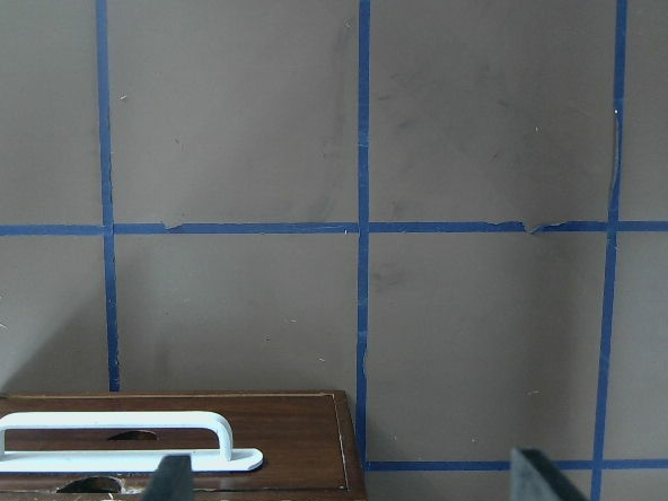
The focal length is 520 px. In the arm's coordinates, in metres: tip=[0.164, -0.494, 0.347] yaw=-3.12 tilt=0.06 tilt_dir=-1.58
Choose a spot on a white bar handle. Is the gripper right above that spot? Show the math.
White bar handle: pixel (22, 420)
Spot straight below the gripper: (324, 316)
Offset right in the picture ~ -0.207 m
Offset up in the picture ~ -0.046 m
Picture right, in the arm's axes = (cos(yaw), sin(yaw)) = (cos(-3.12), sin(-3.12)) = (-1.000, -0.022)
Picture up, in the arm's axes = (-sin(yaw), cos(yaw)) = (0.022, -1.000)
Move = offset right * picture right + offset up * picture up = -0.207 * (-1.000, -0.022) + (-0.046) * (0.022, -1.000) = (0.206, 0.051) m
Target = tip + move = (0.164, -0.494) + (0.206, 0.051) = (0.370, -0.443) m
Distance to move = sqrt(0.206**2 + 0.051**2) = 0.212 m
Lined up (within 0.02 m)? 0.212 >= 0.02, so no
